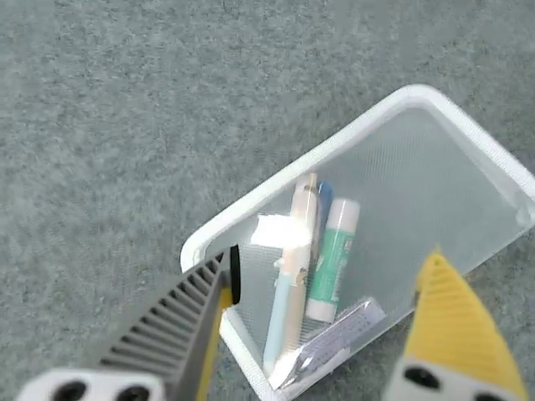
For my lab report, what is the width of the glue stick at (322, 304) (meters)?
0.020
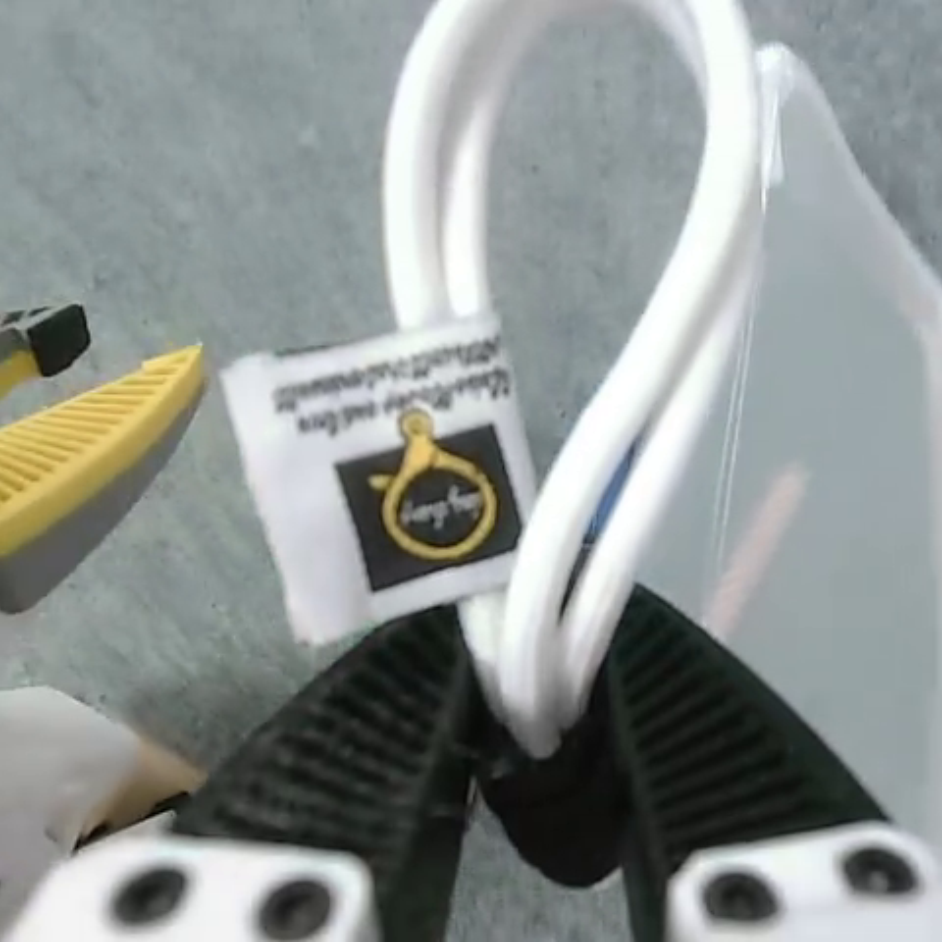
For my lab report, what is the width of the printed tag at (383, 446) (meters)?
0.030
